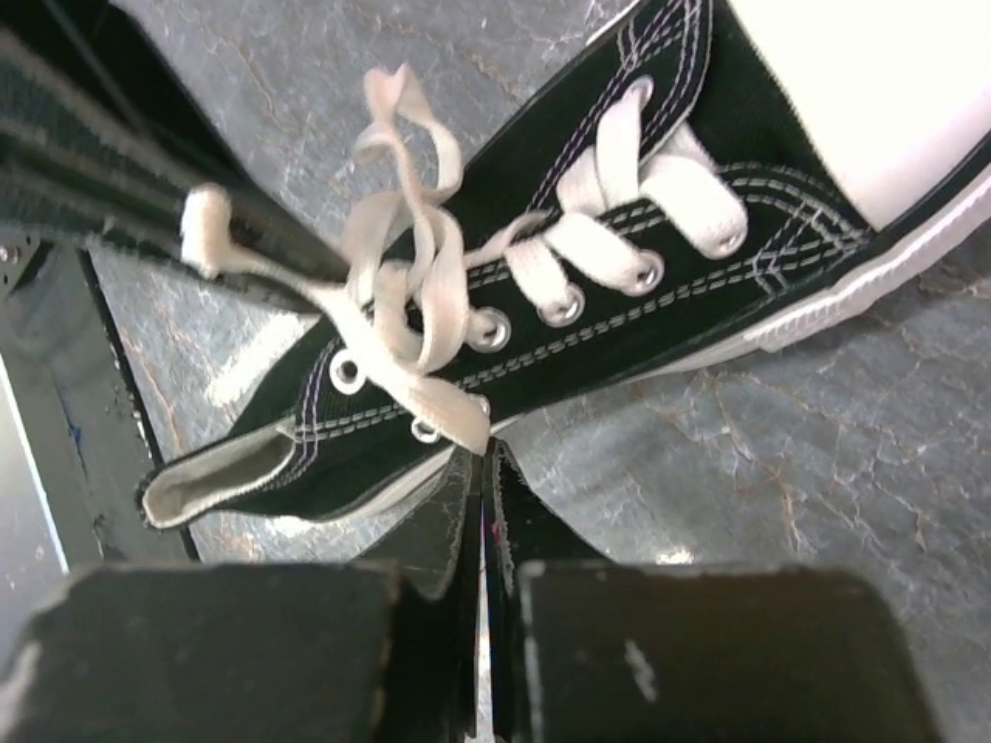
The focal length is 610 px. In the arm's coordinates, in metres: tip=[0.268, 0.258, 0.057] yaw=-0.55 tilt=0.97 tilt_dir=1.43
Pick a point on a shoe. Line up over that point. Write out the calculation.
Shoe: at (737, 169)
Spot straight below the gripper: (560, 438)
Offset right in the picture ≈ 0.060 m
Offset up in the picture ≈ 0.057 m
Picture right, in the arm's axes = (cos(yaw), sin(yaw)) = (cos(-0.55), sin(-0.55)) = (0.853, -0.523)
Picture up, in the arm's axes = (-sin(yaw), cos(yaw)) = (0.523, 0.853)
Move = offset right · picture right + offset up · picture up = 0.060 · (0.853, -0.523) + 0.057 · (0.523, 0.853) = (0.081, 0.017) m
Goal = tip + move = (0.268, 0.258) + (0.081, 0.017) = (0.349, 0.275) m
Distance to move = √(0.081² + 0.017²) = 0.083 m
Lined up before moving (within 0.02 m)? 0.083 ≥ 0.02, so no
